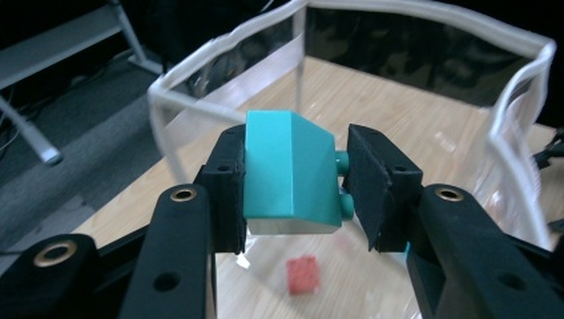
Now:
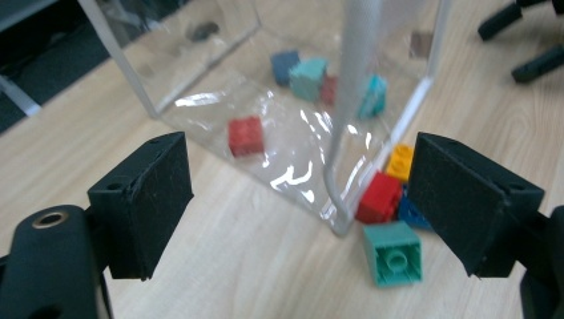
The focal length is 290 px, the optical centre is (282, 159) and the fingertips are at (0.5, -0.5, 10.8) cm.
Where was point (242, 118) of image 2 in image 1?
[300, 258]
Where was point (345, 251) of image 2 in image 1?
out of view
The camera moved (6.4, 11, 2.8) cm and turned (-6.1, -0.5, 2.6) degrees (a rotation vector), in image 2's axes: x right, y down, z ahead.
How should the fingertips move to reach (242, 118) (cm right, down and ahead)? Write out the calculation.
In image 1: (300, 258)
Lens distortion: small
Corrected for the turn = (300, 258) rotated by (6.1, 0.5, -2.6) degrees = (306, 224)
Shift in y = 224 - 118 = 106 px
Pixels from centre = 224 - 159 = 65 px
Depth = (focal length * move down - pixels from centre * move ahead) / shift = (290 * 11 - 65 * 2.8) / 106 = (3190 - 182) / 106 = 3008 / 106 = 28.4 cm
Right of the camera = (x - centre x) * depth / focal length = (242 - 282) * 28.4 / 290 = -3.9 cm
Down from the camera = (y - centre y) * depth / focal length = (118 - 159) * 28.4 / 290 = -4.0 cm
From the fingertips = (right, down, depth) - fingertips = (-3.9, -4.0, 28.4) - (0.5, -0.5, 10.8) = (-4.4, -3.5, 17.6) cm
Between the fingers? no
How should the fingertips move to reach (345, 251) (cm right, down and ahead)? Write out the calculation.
In image 1: out of view, so can't triangulate
Depth ~ 22.0 cm
Right of the camera = (x - centre x) * depth / focal length = (345 - 282) * 22.0 / 290 = 4.8 cm
Down from the camera = (y - centre y) * depth / focal length = (251 - 159) * 22.0 / 290 = 7.0 cm
From the fingertips = (right, down, depth) - fingertips = (4.8, 7.0, 22.0) - (0.5, -0.5, 10.8) = (4.3, 7.5, 11.2) cm
Between the fingers? no
